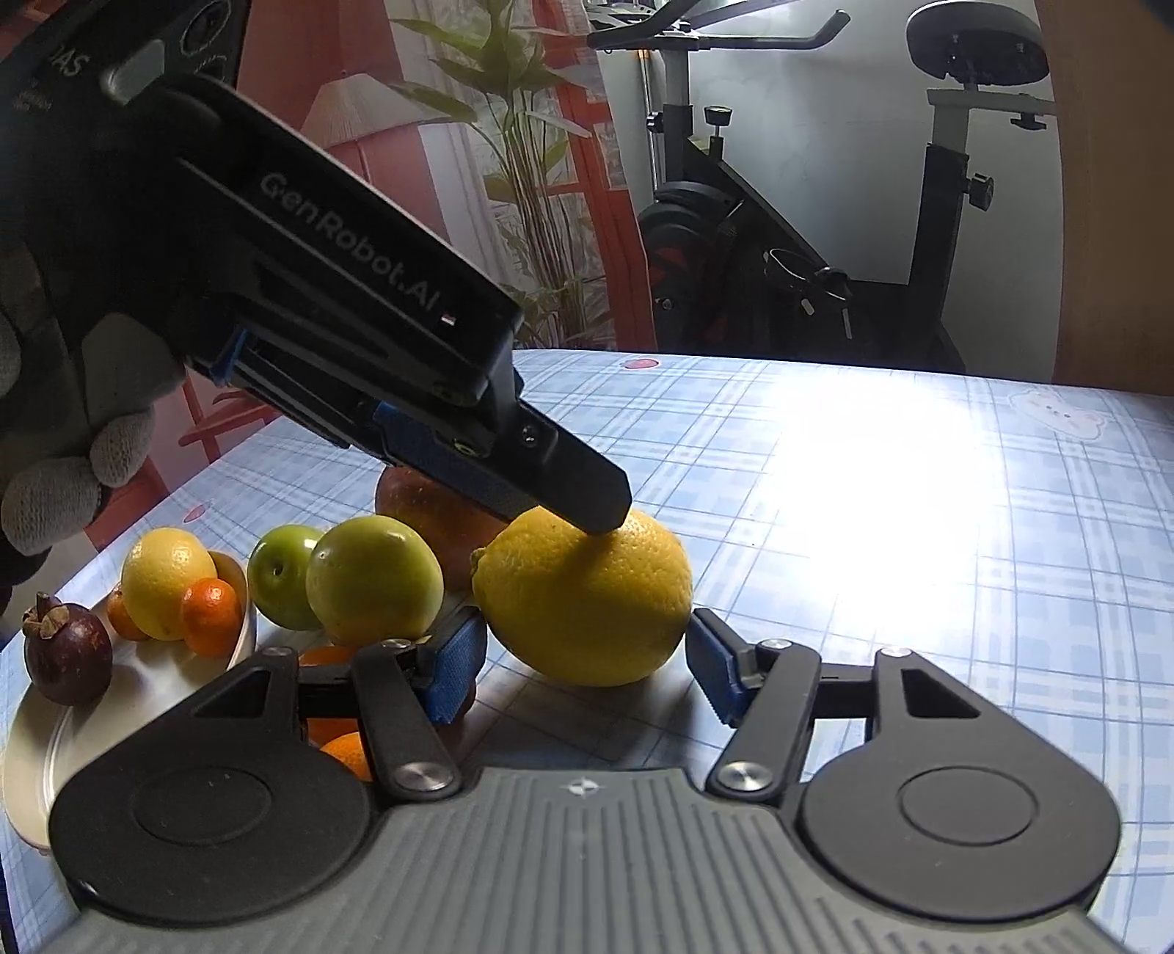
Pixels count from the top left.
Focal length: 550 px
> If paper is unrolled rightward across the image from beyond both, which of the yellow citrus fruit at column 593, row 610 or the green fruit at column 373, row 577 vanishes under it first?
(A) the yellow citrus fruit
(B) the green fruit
(B) the green fruit
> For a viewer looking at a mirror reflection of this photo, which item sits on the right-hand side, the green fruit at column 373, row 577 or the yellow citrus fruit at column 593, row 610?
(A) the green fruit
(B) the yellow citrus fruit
(A) the green fruit
